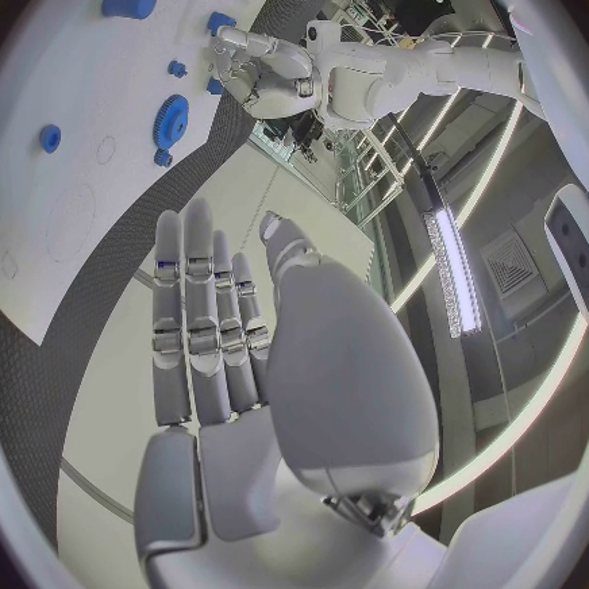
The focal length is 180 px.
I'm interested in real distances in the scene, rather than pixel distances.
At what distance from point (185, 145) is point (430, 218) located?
763 millimetres

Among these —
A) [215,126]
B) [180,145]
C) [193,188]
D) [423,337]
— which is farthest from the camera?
[423,337]

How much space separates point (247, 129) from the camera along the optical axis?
571 millimetres

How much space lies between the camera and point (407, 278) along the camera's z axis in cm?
244.5

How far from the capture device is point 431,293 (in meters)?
2.091

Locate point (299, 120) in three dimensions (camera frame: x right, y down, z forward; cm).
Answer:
(5.0, -140.6, 154.8)

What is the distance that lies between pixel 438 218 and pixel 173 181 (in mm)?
807

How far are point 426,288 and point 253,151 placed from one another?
2.495 m

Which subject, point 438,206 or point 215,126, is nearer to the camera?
point 215,126

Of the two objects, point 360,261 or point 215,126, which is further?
point 360,261

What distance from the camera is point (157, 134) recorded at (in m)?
0.154

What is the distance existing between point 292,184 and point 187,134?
1.108 meters

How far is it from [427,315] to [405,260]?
797 millimetres

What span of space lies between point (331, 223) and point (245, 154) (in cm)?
76.1

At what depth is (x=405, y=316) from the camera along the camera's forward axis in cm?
233.4

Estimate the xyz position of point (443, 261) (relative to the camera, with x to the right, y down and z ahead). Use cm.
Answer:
(52.2, -9.3, 51.6)

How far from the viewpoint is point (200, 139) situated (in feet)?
0.957

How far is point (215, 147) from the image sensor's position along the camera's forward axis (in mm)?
400

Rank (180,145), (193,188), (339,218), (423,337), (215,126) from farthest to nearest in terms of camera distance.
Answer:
(423,337) → (339,218) → (193,188) → (215,126) → (180,145)

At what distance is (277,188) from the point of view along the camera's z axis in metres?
1.217

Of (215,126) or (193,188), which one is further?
(193,188)

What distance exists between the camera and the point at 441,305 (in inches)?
75.42

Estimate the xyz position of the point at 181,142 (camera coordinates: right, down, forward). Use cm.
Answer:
(-18.7, -20.3, 23.2)
